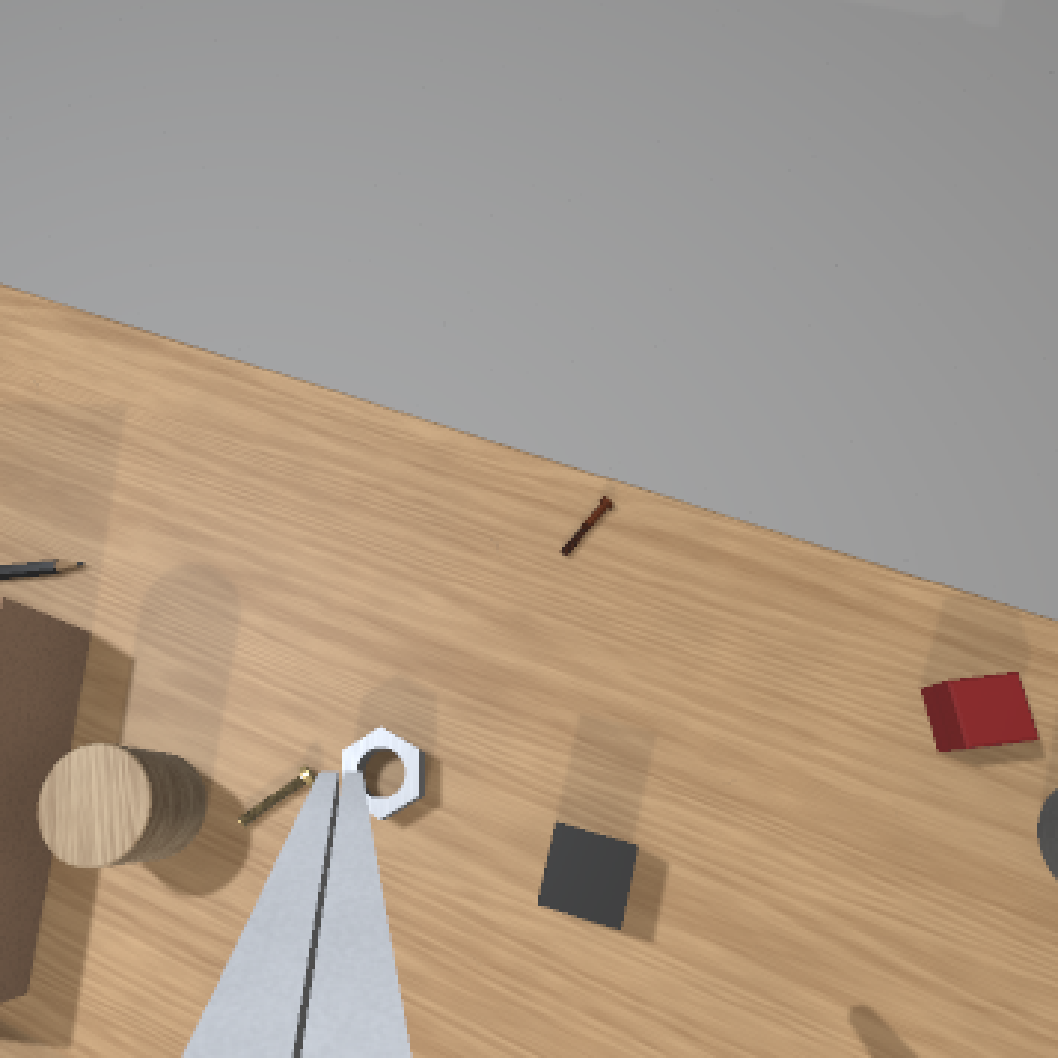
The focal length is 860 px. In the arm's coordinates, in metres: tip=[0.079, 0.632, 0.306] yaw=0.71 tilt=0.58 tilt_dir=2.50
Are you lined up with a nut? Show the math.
Nut: at (411, 771)
Spot straight below the gripper: (481, 804)
Offset right in the picture ≈ -0.032 m
Offset up in the picture ≈ 0.016 m
Picture right, in the arm's axes = (cos(yaw), sin(yaw)) = (cos(0.71), sin(0.71)) = (0.758, 0.652)
Picture up, in the arm's axes = (-sin(yaw), cos(yaw)) = (-0.652, 0.758)
Move = offset right × picture right + offset up × picture up = -0.032 × (0.758, 0.652) + 0.016 × (-0.652, 0.758) = (-0.035, -0.009) m
New position = tip + move = (0.079, 0.632) + (-0.035, -0.009) = (0.044, 0.623) m
Length of the move = √((-0.035)² + (-0.009)²) = 0.036 m
Lined up (within 0.02 m)? 0.036 ≥ 0.02, so no
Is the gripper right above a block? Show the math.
Block: at (586, 875)
Spot straight below the gripper: (481, 804)
Offset right in the picture ≈ 0.049 m
Offset up in the picture ≈ -0.030 m
Picture right, in the arm's axes = (cos(yaw), sin(yaw)) = (cos(0.71), sin(0.71)) = (0.758, 0.652)
Picture up, in the arm's axes = (-sin(yaw), cos(yaw)) = (-0.652, 0.758)
Move = offset right × picture right + offset up × picture up = 0.049 × (0.758, 0.652) + (-0.030) × (-0.652, 0.758) = (0.057, 0.009) m
New position = tip + move = (0.079, 0.632) + (0.057, 0.009) = (0.136, 0.641) m
Length of the move = √(0.057² + 0.009²) = 0.058 m
Lined up (within 0.02 m)? 0.058 ≥ 0.02, so no
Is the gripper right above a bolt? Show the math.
Bolt: at (280, 794)
Spot straight below the gripper: (481, 804)
Offset right in the picture ≈ -0.101 m
Offset up in the picture ≈ 0.005 m
Picture right, in the arm's axes = (cos(yaw), sin(yaw)) = (cos(0.71), sin(0.71)) = (0.758, 0.652)
Picture up, in the arm's axes = (-sin(yaw), cos(yaw)) = (-0.652, 0.758)
Move = offset right × picture right + offset up × picture up = -0.101 × (0.758, 0.652) + 0.005 × (-0.652, 0.758) = (-0.080, -0.062) m
New position = tip + move = (0.079, 0.632) + (-0.080, -0.062) = (-0.001, 0.570) m
Length of the move = √((-0.080)² + (-0.062)²) = 0.101 m
Lined up (within 0.02 m)? 0.101 ≥ 0.02, so no
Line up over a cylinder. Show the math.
Cylinder: at (120, 806)
Spot straight below the gripper: (481, 804)
Offset right in the picture ≈ -0.157 m
Offset up in the picture ≈ -0.001 m
Picture right, in the arm's axes = (cos(yaw), sin(yaw)) = (cos(0.71), sin(0.71)) = (0.758, 0.652)
Picture up, in the arm's axes = (-sin(yaw), cos(yaw)) = (-0.652, 0.758)
Move = offset right × picture right + offset up × picture up = -0.157 × (0.758, 0.652) + (-0.001) × (-0.652, 0.758) = (-0.118, -0.103) m
New position = tip + move = (0.079, 0.632) + (-0.118, -0.103) = (-0.039, 0.529) m
Length of the move = √((-0.118)² + (-0.103)²) = 0.157 m
Lined up already (within 0.02 m)? 0.157 ≥ 0.02, so no
